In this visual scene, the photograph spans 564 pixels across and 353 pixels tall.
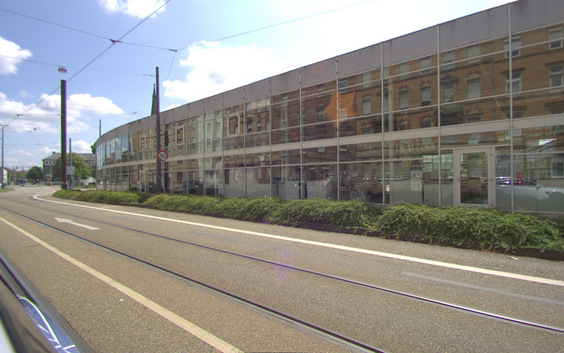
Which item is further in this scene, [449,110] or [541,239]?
[449,110]

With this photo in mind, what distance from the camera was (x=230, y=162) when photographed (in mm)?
20868

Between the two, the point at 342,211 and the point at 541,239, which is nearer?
the point at 541,239

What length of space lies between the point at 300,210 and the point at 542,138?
105ft

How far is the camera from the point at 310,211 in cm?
916

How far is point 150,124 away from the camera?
26.4 meters

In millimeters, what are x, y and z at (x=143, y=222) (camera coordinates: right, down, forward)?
(-4762, 1626, 10418)

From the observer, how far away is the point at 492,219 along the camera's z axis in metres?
6.40

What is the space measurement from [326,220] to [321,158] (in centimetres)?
1223

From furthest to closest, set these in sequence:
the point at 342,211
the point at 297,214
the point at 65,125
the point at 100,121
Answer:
the point at 100,121 → the point at 65,125 → the point at 297,214 → the point at 342,211

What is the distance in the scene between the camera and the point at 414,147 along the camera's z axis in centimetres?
2495

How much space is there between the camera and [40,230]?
905cm

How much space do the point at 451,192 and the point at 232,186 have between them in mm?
12666

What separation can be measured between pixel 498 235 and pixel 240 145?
14.7 metres

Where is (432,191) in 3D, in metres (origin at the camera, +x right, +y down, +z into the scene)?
(6.46, 0.64, 12.19)

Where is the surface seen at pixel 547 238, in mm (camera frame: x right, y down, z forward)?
(5184, 1169, 5630)

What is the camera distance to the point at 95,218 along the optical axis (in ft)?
39.3

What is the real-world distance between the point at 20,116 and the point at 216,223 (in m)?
16.9

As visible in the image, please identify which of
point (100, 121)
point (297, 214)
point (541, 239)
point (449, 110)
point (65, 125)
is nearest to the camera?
point (541, 239)

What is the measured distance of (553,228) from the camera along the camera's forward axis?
575cm

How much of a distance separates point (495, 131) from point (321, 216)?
6853 millimetres

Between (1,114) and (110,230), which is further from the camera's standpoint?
(1,114)

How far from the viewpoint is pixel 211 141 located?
67.0 feet
